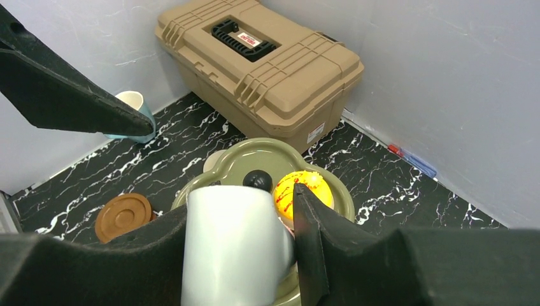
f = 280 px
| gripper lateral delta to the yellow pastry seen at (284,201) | Right 2 cm |
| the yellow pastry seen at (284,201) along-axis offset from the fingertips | 7 cm |
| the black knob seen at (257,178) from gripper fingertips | 11 cm |
